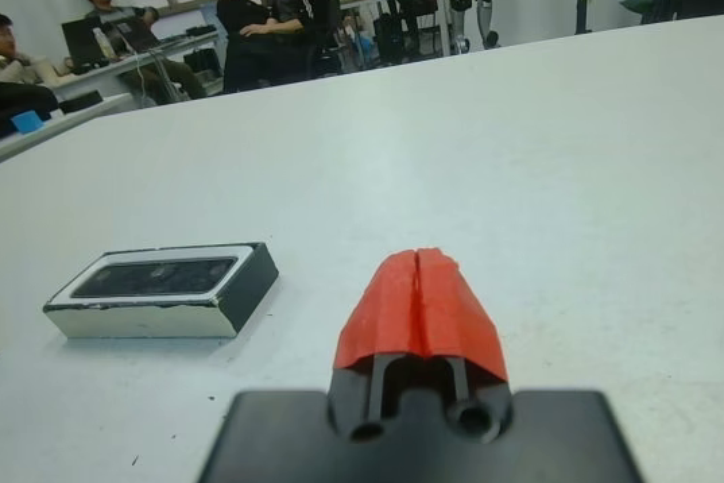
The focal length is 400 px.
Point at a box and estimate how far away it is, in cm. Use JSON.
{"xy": [166, 301], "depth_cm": 17.9}
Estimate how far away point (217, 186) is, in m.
0.355
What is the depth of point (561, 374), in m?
0.136
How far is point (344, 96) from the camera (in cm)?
56.3
